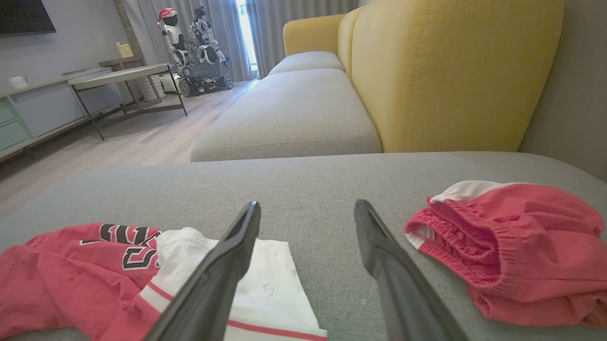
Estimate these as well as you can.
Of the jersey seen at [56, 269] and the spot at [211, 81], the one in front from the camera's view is the jersey seen at [56, 269].
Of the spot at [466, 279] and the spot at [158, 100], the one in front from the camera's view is the spot at [466, 279].
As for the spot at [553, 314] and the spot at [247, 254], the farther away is the spot at [553, 314].
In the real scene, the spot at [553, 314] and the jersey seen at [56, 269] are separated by 45.8 centimetres, point to point.
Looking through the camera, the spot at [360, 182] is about 35.6 centimetres away.
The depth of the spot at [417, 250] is 24.3 centimetres.
